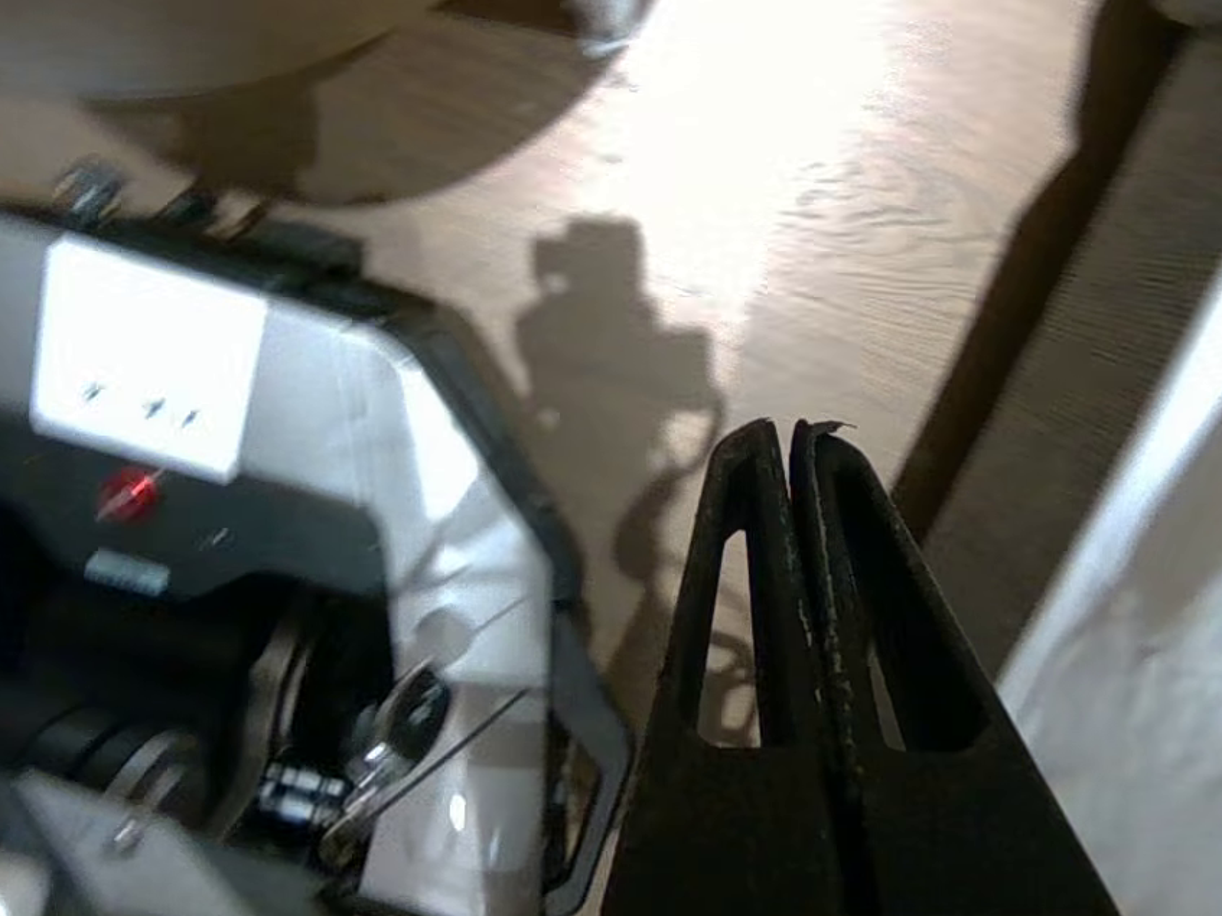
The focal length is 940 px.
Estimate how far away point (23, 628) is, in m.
0.616
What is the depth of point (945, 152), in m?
0.736
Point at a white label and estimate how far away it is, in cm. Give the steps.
Pixel: (146, 355)
Edges: (39, 331), (251, 387)
Size in pixels = √((251 - 39)² + (387 - 331)²) = 219 px
Physical size ≈ 11.7 cm
Depth = focal length × physical size / size in pixels = 940 × 11.7 / 219 = 50.2 cm
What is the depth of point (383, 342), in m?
0.493
